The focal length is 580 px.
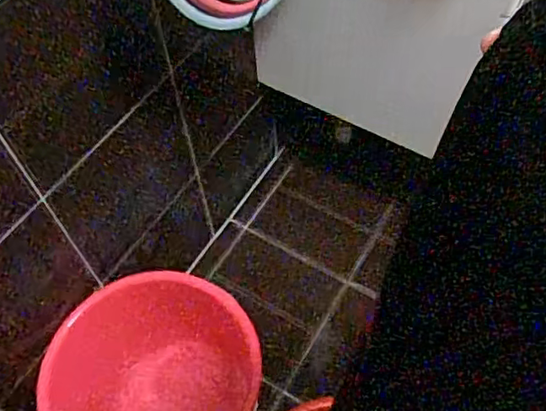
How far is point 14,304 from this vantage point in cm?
106.3

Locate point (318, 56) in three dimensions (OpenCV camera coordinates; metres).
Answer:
(0.096, -0.302, 1.160)

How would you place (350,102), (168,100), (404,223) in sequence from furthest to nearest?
(404,223)
(350,102)
(168,100)

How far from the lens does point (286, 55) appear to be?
3.818ft

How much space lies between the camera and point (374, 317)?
4.707ft

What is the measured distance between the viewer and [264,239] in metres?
1.493

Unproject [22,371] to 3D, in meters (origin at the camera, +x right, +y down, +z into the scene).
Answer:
(-0.434, 0.289, 1.075)

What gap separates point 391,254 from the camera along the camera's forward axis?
4.738 feet

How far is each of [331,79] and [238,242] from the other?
0.506m

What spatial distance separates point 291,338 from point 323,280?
163 millimetres

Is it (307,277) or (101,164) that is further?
(307,277)

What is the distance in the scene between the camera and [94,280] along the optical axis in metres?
1.122

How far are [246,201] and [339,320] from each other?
374 millimetres

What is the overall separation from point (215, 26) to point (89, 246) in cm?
62.1

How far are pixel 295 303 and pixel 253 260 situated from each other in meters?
0.151

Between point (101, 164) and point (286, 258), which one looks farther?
point (286, 258)

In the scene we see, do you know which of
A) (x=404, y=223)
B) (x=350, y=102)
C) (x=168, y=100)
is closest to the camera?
(x=168, y=100)

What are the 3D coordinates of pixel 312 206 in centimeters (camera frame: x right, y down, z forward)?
(10.4, 0.2, 146.6)

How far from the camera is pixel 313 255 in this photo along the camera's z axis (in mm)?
1473

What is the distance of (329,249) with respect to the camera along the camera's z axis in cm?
146.8

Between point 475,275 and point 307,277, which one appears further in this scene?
point 307,277

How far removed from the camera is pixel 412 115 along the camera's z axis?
1.223 meters

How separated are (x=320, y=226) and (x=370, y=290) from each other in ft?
0.667
